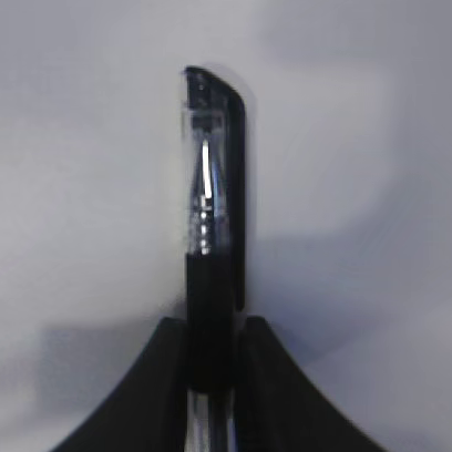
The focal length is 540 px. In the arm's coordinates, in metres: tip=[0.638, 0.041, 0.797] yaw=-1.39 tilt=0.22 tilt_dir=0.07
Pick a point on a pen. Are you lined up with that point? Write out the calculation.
Pen: at (214, 243)
Going straight down, the gripper lands at: (208, 334)
Offset right in the picture ≈ 0.001 m
Offset up in the picture ≈ 0.022 m
Picture right, in the arm's axes = (cos(yaw), sin(yaw)) = (cos(-1.39), sin(-1.39)) = (0.180, -0.984)
Picture up, in the arm's axes = (-sin(yaw), cos(yaw)) = (0.984, 0.180)
Move = offset right * picture right + offset up * picture up = 0.001 * (0.180, -0.984) + 0.022 * (0.984, 0.180) = (0.022, 0.003) m
Target = tip + move = (0.638, 0.041) + (0.022, 0.003) = (0.660, 0.044) m
Distance to move = sqrt(0.022^2 + 0.003^2) = 0.022 m
Lined up (within 0.02 m)? 0.022 >= 0.02, so no
